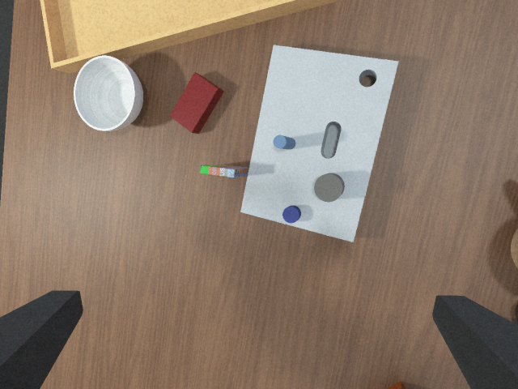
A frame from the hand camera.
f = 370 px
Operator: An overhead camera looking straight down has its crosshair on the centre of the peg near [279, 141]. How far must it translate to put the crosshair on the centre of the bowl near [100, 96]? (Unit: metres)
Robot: 0.241 m
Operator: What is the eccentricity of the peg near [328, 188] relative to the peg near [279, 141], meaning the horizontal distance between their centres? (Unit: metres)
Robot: 0.066 m
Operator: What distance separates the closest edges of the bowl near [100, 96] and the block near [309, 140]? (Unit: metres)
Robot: 0.154 m
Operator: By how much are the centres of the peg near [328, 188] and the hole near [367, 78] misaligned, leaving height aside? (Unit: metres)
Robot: 0.119 m
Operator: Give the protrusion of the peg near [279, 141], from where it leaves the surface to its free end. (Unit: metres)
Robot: 0.047 m
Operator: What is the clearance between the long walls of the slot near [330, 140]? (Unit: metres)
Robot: 0.017 m
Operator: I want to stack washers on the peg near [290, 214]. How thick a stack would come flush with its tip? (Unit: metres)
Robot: 0.012 m
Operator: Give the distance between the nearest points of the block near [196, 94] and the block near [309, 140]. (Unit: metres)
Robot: 0.060 m
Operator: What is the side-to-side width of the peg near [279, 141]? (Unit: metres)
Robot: 0.013 m
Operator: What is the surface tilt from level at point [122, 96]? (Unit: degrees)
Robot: 0°
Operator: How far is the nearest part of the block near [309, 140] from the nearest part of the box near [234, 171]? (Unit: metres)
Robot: 0.004 m
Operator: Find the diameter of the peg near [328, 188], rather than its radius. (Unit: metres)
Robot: 0.029 m
